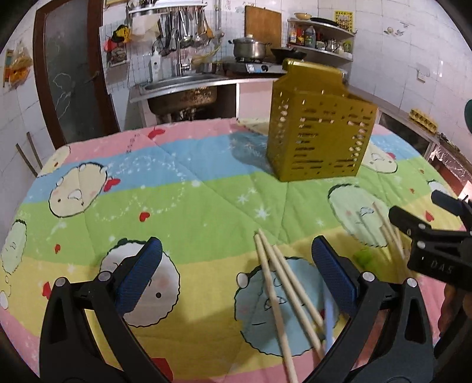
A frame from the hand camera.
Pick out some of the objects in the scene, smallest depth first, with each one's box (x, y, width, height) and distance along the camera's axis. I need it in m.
1. blue plastic stick: [323, 283, 12, 70]; 0.110 m
2. wooden chopstick: [272, 245, 52, 86]; 0.115 m
3. metal sink: [140, 74, 86, 23]; 0.838 m
4. silver cooking pot: [229, 35, 41, 25]; 0.992 m
5. metal ladle: [192, 7, 13, 41]; 1.029 m
6. gas stove: [222, 60, 64, 14]; 1.078 m
7. black frying pan: [271, 47, 36, 17]; 1.166 m

